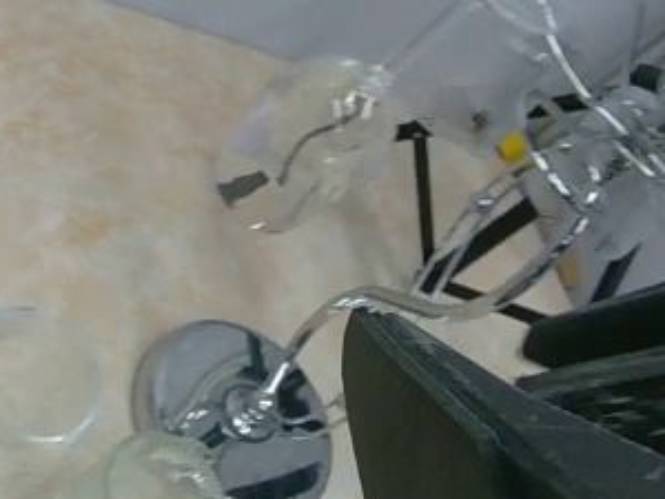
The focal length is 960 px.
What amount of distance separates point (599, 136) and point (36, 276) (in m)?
0.35

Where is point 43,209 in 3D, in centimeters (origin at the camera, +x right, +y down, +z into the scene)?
(-19.9, -2.7, 64.1)

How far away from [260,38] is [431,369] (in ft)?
2.71

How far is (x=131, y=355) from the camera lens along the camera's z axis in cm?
62.3

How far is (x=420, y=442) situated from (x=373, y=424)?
0.02m

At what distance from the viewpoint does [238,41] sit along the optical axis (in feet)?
2.98

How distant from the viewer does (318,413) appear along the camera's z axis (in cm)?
67.7

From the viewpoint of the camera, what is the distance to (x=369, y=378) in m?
0.14

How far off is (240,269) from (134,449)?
0.988 ft

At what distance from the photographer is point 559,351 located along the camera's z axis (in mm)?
299

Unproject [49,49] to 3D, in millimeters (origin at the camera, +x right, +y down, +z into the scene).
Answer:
(-224, -159, 734)

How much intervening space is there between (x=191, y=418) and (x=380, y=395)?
489mm

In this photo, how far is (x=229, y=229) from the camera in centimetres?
75.5

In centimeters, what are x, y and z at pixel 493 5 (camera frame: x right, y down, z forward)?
(6.5, -10.2, 41.9)

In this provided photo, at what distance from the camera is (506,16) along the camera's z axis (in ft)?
1.39

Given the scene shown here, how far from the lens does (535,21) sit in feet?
1.40

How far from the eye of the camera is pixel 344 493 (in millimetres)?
682

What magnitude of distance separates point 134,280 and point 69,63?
0.661 feet
